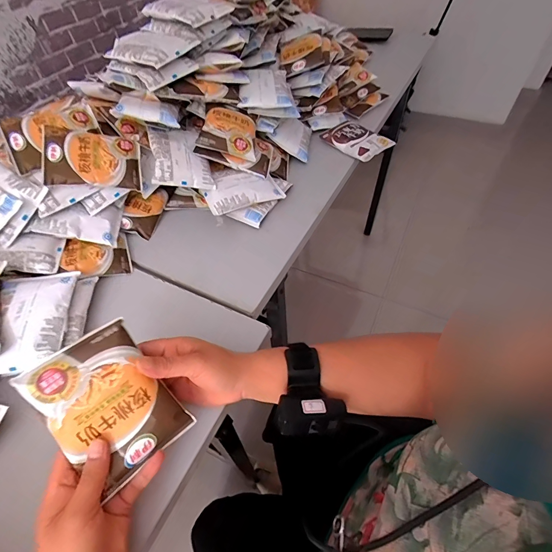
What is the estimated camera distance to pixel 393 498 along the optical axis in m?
0.27

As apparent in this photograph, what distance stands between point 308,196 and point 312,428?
40.0cm

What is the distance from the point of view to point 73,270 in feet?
1.55

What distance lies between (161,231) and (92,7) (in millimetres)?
1042

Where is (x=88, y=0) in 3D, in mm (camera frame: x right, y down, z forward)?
(-605, -890, 1068)

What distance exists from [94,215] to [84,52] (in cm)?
95.1

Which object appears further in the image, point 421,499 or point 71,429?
point 71,429

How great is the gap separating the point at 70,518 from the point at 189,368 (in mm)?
138

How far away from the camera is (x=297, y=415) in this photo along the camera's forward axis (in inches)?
12.66

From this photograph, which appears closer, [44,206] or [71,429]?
[71,429]

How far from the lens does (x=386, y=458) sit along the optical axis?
1.630ft

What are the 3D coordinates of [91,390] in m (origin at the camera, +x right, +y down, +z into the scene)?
(-0.164, 0.102, 0.295)

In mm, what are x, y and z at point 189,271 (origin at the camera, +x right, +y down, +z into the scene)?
(-134, -6, 511)

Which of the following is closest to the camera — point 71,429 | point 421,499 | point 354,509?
point 421,499

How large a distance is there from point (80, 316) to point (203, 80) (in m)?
0.43

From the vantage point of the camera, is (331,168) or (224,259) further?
(331,168)

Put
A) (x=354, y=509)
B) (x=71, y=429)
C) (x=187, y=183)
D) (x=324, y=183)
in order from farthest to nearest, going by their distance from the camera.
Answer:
(x=324, y=183), (x=187, y=183), (x=354, y=509), (x=71, y=429)

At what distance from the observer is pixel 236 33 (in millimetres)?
602

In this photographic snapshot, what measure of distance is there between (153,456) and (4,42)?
1183mm

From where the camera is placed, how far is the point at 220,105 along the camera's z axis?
0.59 meters

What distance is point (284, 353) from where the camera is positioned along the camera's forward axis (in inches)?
14.51

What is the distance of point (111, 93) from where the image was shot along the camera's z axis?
0.59 metres

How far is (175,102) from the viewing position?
57.2 cm
